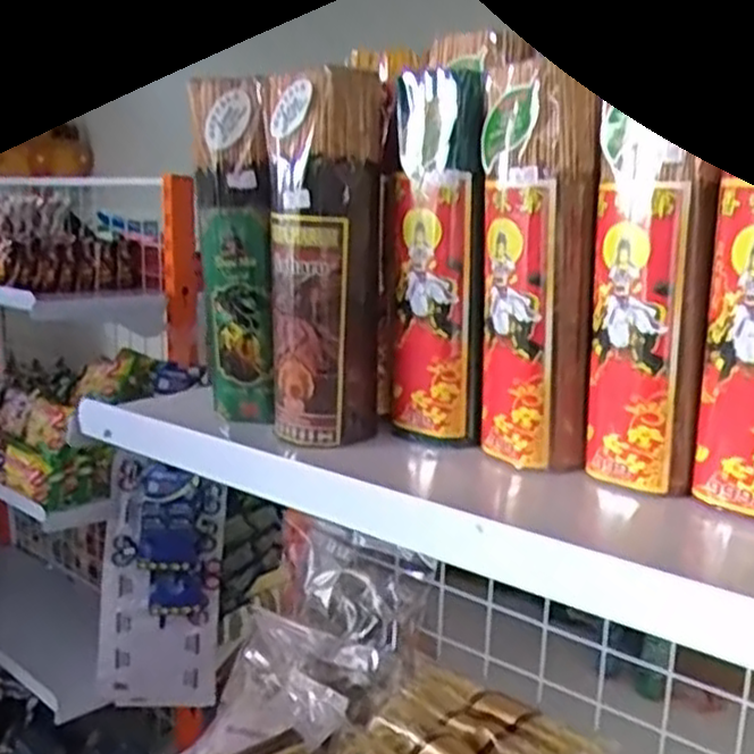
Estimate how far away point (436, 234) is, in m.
0.597
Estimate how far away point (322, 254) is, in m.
0.595
